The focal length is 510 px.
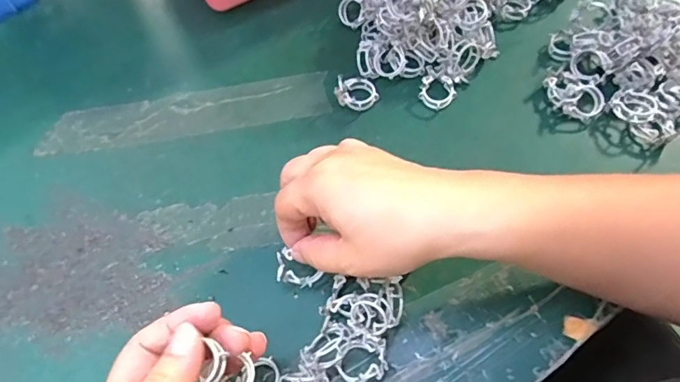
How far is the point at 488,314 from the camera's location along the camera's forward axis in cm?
31.5

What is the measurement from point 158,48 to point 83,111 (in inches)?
3.32

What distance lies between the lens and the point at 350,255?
0.267 metres

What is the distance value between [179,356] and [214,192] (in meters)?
0.166

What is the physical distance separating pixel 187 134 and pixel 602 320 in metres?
0.316

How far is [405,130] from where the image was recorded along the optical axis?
0.384 meters

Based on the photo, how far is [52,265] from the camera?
35.0 cm

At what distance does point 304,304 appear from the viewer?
324 millimetres

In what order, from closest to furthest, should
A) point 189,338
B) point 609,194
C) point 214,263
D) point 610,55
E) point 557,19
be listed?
point 189,338
point 609,194
point 214,263
point 610,55
point 557,19

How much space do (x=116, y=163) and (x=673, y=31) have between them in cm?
41.9

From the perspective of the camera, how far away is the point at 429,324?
313 millimetres

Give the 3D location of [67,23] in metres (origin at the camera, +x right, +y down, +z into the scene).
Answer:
(-0.249, -0.154, 0.465)

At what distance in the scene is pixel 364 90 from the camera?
39.7 cm

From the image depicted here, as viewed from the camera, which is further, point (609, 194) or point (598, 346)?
point (598, 346)

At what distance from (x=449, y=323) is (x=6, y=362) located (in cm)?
28.1

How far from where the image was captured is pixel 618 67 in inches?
15.04

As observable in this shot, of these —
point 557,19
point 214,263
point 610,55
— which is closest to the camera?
point 214,263

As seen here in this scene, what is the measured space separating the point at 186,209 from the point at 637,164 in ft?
1.053

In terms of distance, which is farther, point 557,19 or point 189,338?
point 557,19

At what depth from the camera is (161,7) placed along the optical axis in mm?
472

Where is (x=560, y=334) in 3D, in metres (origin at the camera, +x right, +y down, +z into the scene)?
(0.133, 0.087, 0.307)

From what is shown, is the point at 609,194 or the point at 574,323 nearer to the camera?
the point at 609,194

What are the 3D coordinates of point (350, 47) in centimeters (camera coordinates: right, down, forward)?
(0.9, -11.8, 41.9)
